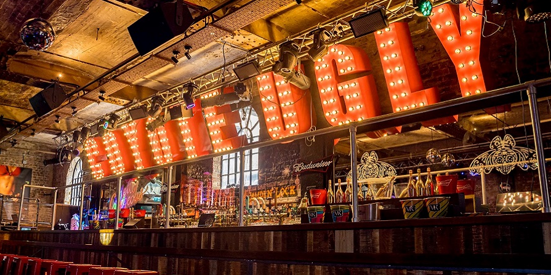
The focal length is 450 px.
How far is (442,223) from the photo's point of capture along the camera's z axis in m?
2.67

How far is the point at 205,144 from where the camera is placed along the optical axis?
10287mm

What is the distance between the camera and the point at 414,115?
115 inches

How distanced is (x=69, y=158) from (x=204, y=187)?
162 inches

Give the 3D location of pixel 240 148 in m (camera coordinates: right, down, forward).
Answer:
(-0.31, 0.10, 3.96)

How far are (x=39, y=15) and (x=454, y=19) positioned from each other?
640cm

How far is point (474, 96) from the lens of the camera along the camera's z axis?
268cm

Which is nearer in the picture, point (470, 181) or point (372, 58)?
point (470, 181)

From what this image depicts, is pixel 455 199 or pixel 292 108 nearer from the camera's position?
pixel 455 199

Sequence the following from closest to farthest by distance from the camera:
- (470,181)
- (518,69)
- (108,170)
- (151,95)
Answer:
(470,181) < (518,69) < (151,95) < (108,170)

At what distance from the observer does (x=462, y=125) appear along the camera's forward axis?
9.69 metres

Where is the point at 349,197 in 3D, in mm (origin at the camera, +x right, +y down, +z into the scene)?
(832, 674, 5027)

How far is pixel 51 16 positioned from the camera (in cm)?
729

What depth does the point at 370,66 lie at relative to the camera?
24.0 ft

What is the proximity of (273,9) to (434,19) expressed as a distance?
2305 millimetres

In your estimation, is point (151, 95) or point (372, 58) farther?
point (151, 95)

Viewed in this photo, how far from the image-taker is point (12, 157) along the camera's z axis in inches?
650

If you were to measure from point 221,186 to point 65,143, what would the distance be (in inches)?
234

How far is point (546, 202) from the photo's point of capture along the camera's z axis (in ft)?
7.69

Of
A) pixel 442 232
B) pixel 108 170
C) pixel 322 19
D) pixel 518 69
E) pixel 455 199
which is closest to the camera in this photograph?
pixel 442 232

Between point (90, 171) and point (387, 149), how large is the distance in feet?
34.6

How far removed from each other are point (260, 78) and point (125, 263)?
4472 mm

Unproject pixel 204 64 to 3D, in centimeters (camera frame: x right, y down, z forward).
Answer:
(-156, -158, 978)
